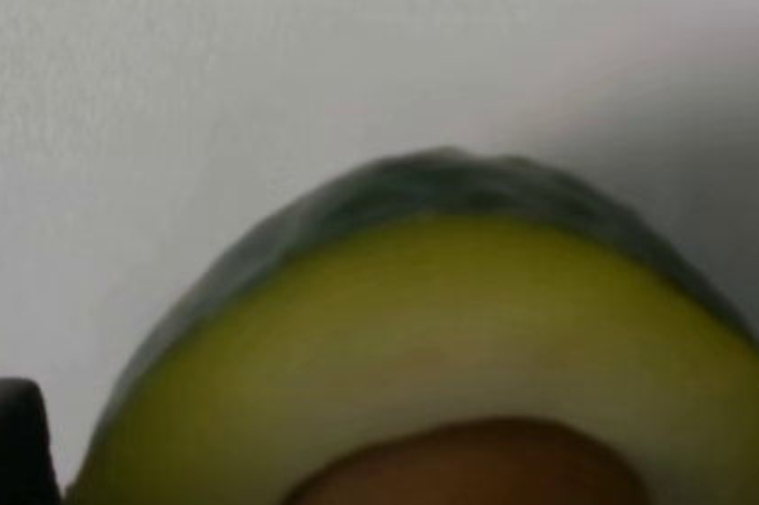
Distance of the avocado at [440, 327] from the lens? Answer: 81 mm.
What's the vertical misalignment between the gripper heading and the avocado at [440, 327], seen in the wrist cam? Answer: 30 mm up.
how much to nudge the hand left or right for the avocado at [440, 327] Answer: 4 mm to the left.
